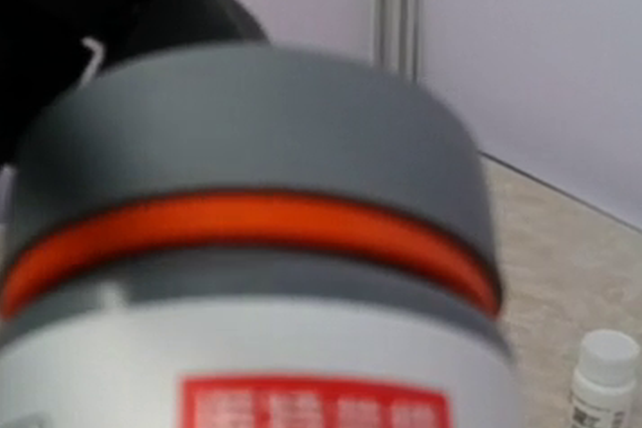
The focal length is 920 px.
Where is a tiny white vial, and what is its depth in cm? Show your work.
Location: (601, 378)
Edge pixels: (573, 388), (634, 395)
Apparent span = √((634 - 573)² + (395 - 388)²) = 61 px
Actual span ≈ 3.1 cm
Depth = focal length × actual span / apparent span = 920 × 3.1 / 61 = 46.8 cm
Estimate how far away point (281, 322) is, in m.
0.062
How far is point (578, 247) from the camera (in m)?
0.651
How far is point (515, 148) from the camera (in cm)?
82.2
